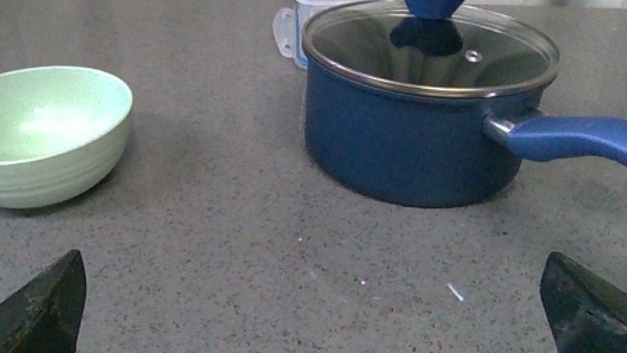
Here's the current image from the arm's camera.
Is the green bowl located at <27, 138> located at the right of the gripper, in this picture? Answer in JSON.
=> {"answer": false}
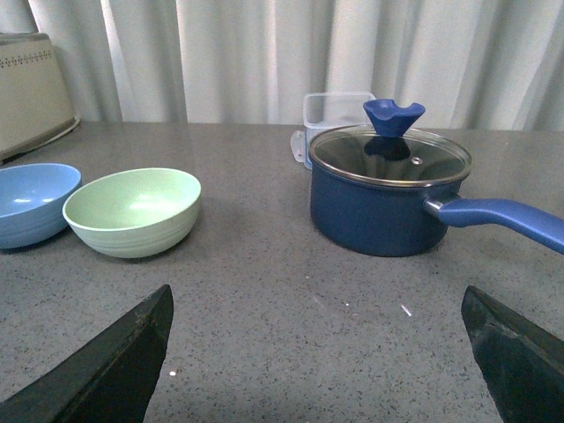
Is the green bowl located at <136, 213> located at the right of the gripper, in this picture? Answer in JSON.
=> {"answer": false}
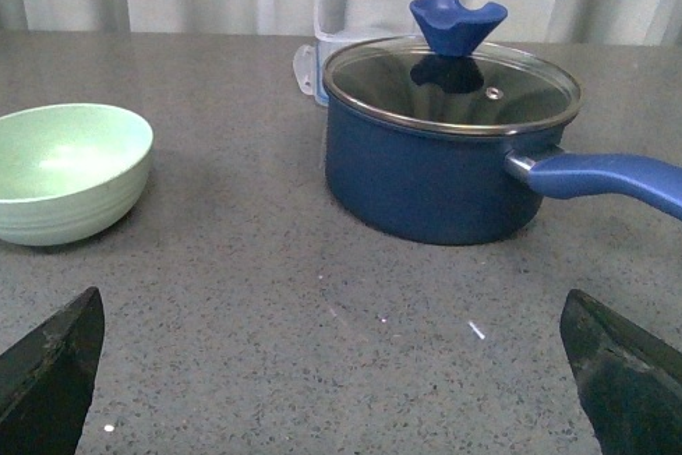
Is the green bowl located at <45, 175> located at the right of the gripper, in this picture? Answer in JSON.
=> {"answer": false}
